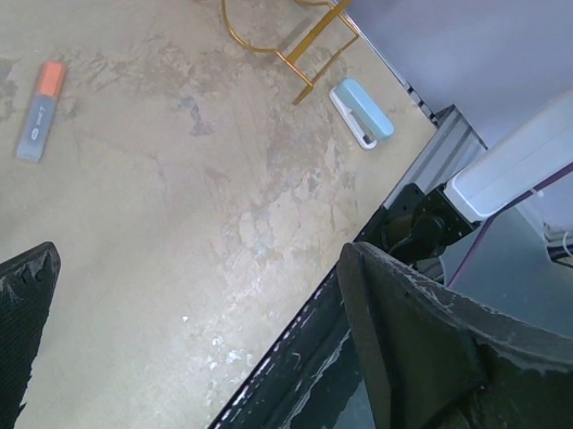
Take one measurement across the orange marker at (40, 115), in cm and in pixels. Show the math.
Real size ≈ 11.4 cm
Opposite edges: (27, 160), (56, 62)
Size in pixels = √((56 − 27)² + (160 − 62)²) = 102 px
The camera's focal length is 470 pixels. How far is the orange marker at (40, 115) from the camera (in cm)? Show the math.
Distance from the camera = focal length × real size ÷ size in pixels = 470 × 11.4 ÷ 102 = 52.5 cm
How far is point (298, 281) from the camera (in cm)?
58.1
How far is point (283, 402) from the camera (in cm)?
52.0
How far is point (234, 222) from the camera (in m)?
0.57
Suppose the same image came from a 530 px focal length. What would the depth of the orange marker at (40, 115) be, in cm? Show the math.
Distance from the camera = focal length × real size ÷ size in pixels = 530 × 11.4 ÷ 102 = 59.2 cm
